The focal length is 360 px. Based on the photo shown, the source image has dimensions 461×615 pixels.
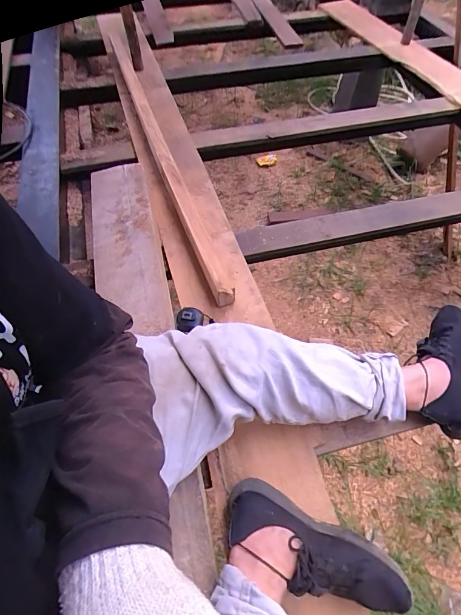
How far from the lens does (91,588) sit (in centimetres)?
17.6

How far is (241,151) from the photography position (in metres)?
1.376

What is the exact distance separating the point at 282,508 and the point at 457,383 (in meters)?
0.399

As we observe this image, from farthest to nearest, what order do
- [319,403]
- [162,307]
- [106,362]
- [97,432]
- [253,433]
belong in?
[162,307]
[253,433]
[319,403]
[106,362]
[97,432]

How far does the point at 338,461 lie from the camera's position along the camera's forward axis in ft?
4.686

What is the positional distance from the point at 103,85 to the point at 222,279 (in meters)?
1.231

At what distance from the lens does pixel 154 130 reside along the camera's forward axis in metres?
1.142

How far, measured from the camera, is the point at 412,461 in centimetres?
142.9

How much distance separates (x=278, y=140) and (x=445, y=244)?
1.338 metres

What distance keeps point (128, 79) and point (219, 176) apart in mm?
1187

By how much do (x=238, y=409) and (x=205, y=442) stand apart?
6.6 centimetres

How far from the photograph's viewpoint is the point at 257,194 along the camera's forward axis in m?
2.366

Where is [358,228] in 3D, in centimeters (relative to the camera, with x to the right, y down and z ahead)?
(35.2, -21.8, 98.5)

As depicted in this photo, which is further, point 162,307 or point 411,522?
point 411,522

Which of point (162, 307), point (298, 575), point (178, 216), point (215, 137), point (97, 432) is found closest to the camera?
point (97, 432)

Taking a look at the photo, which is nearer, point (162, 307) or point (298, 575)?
point (298, 575)

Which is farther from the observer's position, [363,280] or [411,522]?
[363,280]

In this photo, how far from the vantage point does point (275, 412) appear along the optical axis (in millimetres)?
577

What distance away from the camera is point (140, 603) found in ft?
0.547

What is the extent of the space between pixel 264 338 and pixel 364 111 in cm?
137.2

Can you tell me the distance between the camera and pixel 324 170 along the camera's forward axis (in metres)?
2.552

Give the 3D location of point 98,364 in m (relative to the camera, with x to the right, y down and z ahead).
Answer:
(-0.117, 0.050, 0.316)

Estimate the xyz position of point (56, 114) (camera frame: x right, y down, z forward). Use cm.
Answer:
(-56.0, -62.0, 115.2)
